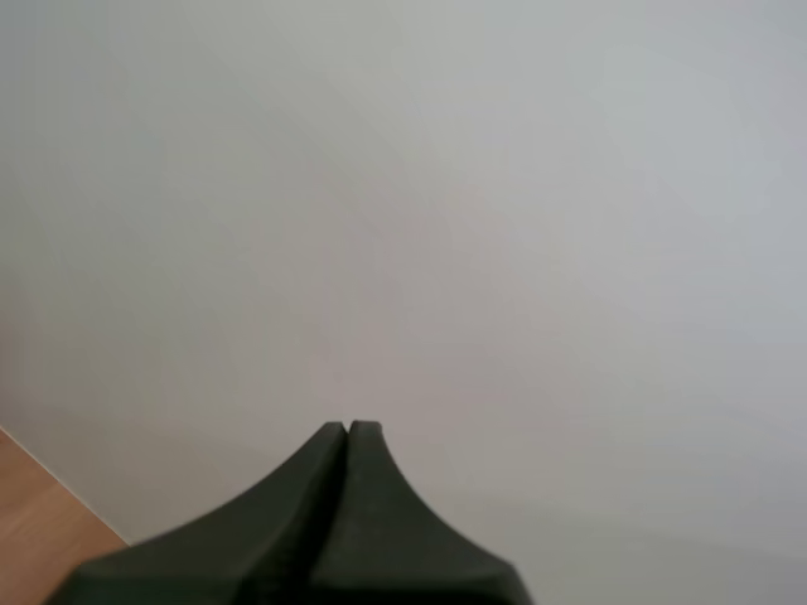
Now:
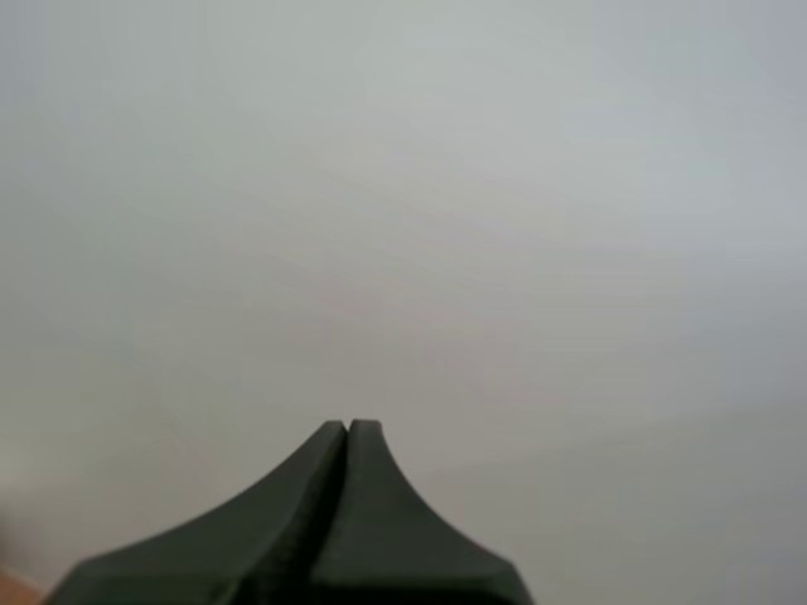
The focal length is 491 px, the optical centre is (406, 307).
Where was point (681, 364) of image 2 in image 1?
[623, 480]
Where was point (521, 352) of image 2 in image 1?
[478, 408]
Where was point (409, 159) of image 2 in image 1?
[438, 181]
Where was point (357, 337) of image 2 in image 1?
[329, 332]
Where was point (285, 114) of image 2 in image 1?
[325, 79]
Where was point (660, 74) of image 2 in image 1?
[743, 197]
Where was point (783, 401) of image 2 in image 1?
[702, 547]
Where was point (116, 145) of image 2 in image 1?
[141, 45]
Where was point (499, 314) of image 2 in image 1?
[471, 367]
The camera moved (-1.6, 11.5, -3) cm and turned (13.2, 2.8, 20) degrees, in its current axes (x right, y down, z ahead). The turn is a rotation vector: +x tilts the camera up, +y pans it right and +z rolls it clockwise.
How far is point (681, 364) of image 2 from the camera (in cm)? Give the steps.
In image 1: (623, 480)
Lens distortion: small
Without the rotation = (623, 480) rotated by (-13.2, -2.8, -20) degrees = (683, 521)
Parallax in y = 521 - 364 = 157 px
Pixels from centre = 521 - 307 = 214 px
Depth = (focal length · move down - pixels from centre · move ahead) / parallax = (491 · 11.5 - 214 · (-3)) / 157 = (5646.5 - (-642)) / 157 = 6288.5 / 157 = 40.1 cm
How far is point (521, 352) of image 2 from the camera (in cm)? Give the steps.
In image 1: (478, 408)
Lens distortion: small
Without the rotation = (478, 408) rotated by (-13.2, -2.8, -20) degrees = (511, 501)
Parallax in y = 501 - 352 = 149 px
Pixels from centre = 501 - 307 = 194 px
Depth = (focal length · move down - pixels from centre · move ahead) / parallax = (491 · 11.5 - 194 · (-3)) / 149 = (5646.5 - (-582)) / 149 = 6228.5 / 149 = 41.8 cm
